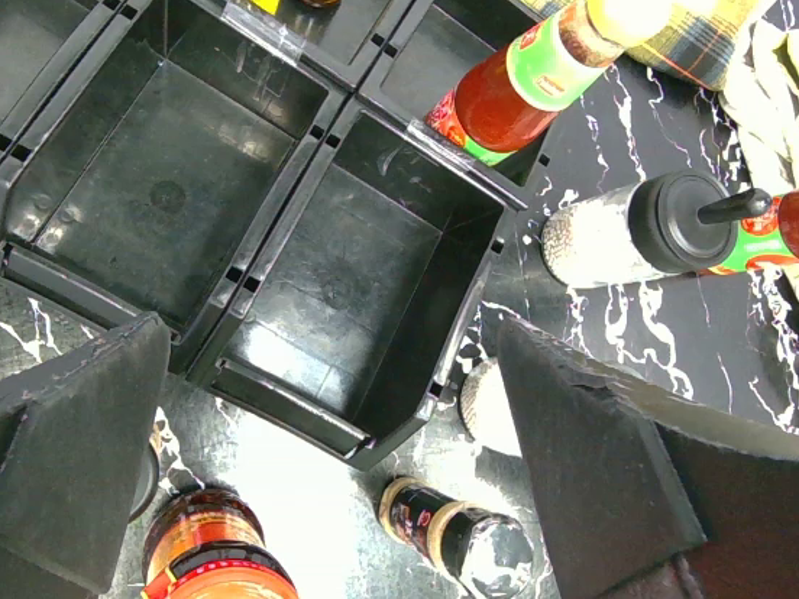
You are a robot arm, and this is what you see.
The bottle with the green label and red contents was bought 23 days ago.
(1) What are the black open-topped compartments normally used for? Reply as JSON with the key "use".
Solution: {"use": "storing and sorting items"}
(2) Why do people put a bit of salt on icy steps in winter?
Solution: Salt lowers the freezing point of water, so the ice melts and the steps get less slippery.
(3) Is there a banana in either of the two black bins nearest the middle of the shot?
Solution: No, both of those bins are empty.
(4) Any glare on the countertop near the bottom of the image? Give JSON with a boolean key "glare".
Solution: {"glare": true}
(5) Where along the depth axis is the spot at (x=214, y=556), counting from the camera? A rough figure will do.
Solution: 21 cm
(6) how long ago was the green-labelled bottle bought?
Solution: 23 days ago
